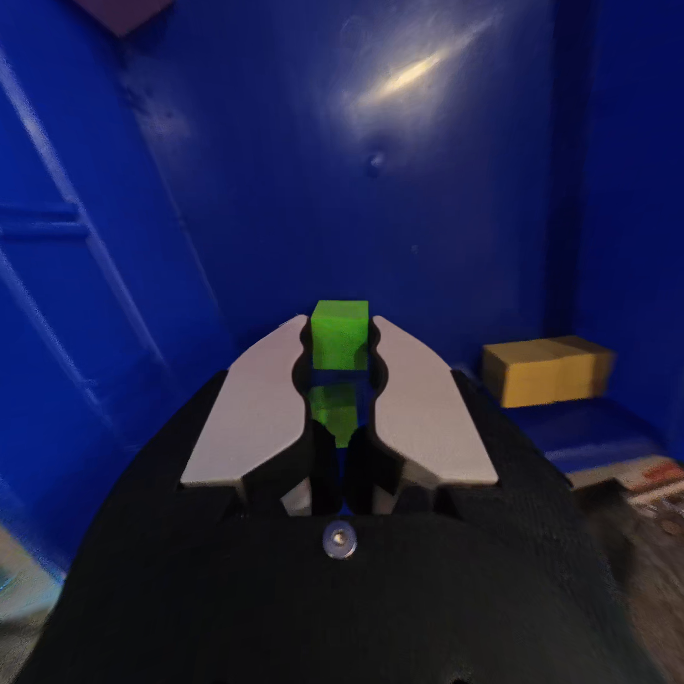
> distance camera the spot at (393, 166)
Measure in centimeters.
12.7 cm
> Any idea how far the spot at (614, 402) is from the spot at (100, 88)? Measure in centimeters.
25.4 cm
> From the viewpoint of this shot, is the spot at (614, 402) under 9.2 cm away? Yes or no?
no
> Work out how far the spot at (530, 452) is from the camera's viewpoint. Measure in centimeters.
6.8 cm
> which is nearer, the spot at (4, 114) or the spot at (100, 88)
the spot at (4, 114)
